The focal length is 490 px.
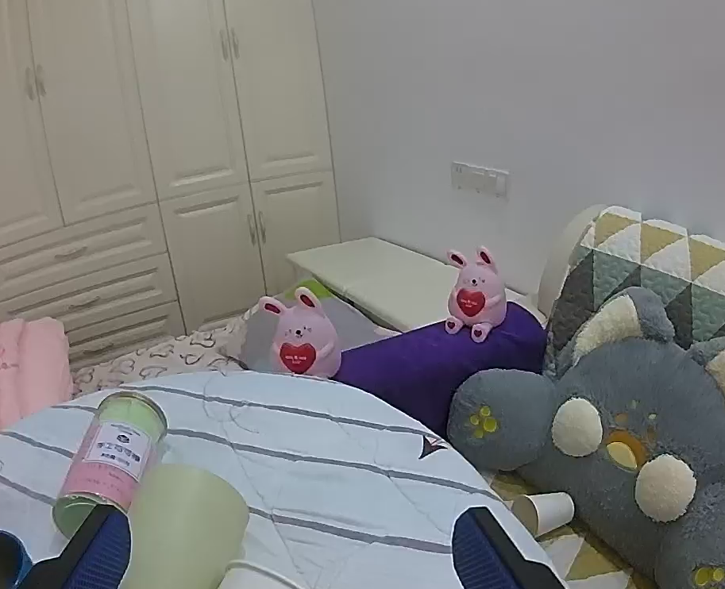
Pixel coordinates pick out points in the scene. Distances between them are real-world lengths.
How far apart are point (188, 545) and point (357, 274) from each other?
4.509 feet

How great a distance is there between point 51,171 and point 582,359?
1865mm

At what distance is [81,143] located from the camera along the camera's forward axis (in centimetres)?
163.4

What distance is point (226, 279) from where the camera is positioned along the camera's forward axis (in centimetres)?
209.3

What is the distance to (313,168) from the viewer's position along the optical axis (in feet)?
7.089

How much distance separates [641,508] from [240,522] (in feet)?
1.905

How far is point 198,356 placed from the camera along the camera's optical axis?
1.489m

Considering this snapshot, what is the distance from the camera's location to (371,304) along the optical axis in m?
1.362

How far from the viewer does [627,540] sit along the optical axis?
0.578m

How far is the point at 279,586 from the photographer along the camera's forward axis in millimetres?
198

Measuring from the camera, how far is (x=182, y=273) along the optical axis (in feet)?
6.517

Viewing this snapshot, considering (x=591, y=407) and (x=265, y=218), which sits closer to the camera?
(x=591, y=407)

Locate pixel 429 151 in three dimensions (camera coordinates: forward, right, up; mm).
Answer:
(1574, 230, 478)

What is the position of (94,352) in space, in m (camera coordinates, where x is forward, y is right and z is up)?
(1.851, -1.131, -0.214)

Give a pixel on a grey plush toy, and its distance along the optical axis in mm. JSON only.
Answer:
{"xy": [639, 452], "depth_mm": 604}

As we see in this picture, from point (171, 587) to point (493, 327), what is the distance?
78.8cm

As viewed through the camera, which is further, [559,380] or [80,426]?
[559,380]

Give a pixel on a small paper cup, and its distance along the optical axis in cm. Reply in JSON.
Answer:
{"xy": [548, 512], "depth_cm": 65.9}

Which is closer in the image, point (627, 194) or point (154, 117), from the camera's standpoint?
point (627, 194)

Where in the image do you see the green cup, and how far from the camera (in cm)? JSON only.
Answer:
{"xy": [175, 567], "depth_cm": 21.7}
